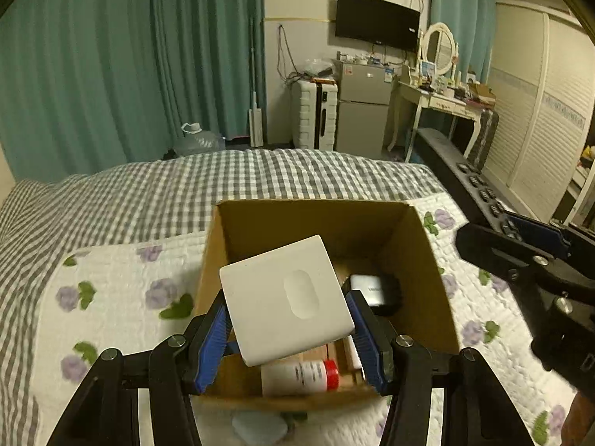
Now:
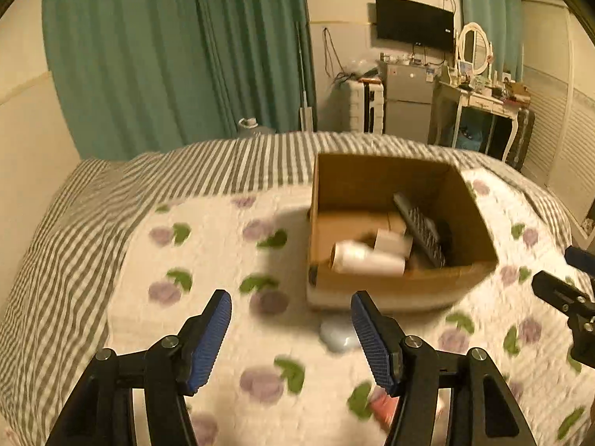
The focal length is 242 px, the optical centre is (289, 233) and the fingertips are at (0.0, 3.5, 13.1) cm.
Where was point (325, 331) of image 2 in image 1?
[237, 427]
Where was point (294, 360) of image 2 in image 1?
out of view
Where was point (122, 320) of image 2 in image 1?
[45, 396]
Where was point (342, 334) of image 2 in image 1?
[257, 431]
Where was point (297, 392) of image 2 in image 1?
out of view
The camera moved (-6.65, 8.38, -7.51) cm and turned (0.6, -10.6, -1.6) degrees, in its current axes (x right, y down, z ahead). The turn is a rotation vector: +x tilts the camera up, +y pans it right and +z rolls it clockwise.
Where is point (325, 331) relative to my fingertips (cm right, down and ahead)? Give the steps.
Same point in image 1: (237, 427)
Lens distortion: too large to triangulate
Depth ≈ 26.2 cm
Right of the camera ≈ 4.2 cm
Down from the camera ≈ 11.4 cm
From the fingertips = (right, down, depth) − fingertips = (4.2, 11.4, 26.2) − (0.0, 3.5, 13.1) = (4.2, 7.9, 13.1) cm
Between the fingers? no
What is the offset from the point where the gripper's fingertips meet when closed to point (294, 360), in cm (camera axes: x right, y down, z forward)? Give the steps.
Same point in image 1: out of view, so can't triangulate
Depth ≈ 24.6 cm
Right of the camera ≈ 0.6 cm
Down from the camera ≈ 14.3 cm
From the fingertips = (right, down, depth) − fingertips = (0.6, 14.3, 24.6) − (0.0, 3.5, 13.1) = (0.6, 10.8, 11.5) cm
Between the fingers? no
